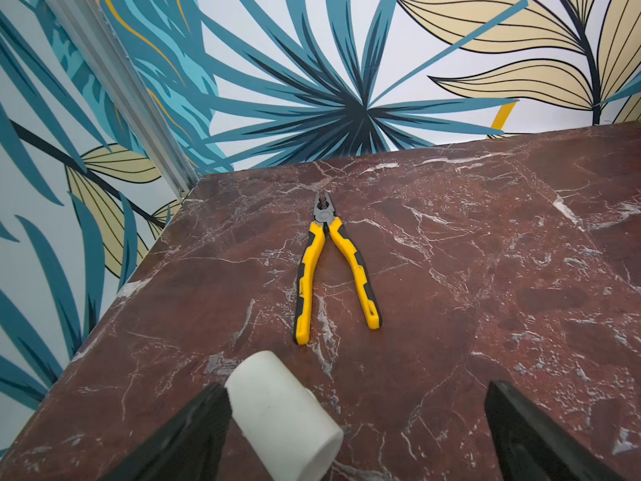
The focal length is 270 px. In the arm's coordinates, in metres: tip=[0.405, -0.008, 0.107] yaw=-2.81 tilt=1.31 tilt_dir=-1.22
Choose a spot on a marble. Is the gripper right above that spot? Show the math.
Marble: at (551, 251)
Spot straight below the gripper: (372, 460)
Offset right in the picture ≈ 0.172 m
Offset up in the picture ≈ 0.139 m
Picture right, in the arm's axes = (cos(yaw), sin(yaw)) = (cos(-2.81), sin(-2.81)) = (-0.946, -0.326)
Picture up, in the arm's axes = (-sin(yaw), cos(yaw)) = (0.326, -0.946)
Move = offset right × picture right + offset up × picture up = 0.172 × (-0.946, -0.326) + 0.139 × (0.326, -0.946) = (-0.117, -0.188) m
New position = tip + move = (0.405, -0.008) + (-0.117, -0.188) = (0.288, -0.196) m
Length of the move = √((-0.117)² + (-0.188)²) = 0.221 m
Lined up (within 0.02 m)? 0.221 ≥ 0.02, so no
